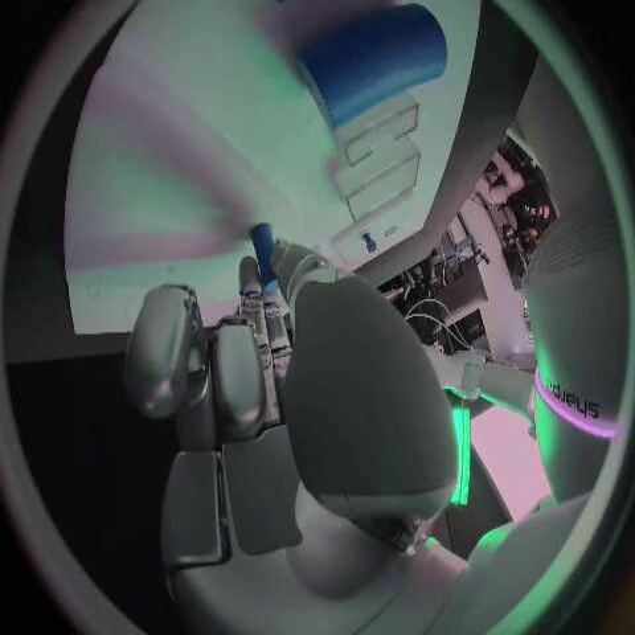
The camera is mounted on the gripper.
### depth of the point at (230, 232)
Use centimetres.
11.6 centimetres.

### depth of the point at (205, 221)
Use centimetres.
9.6 centimetres.

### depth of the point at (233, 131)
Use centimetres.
6.1 centimetres.

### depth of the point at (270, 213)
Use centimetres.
12.2 centimetres.

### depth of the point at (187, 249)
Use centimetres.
10.6 centimetres.

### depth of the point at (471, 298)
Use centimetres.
112.0 centimetres.

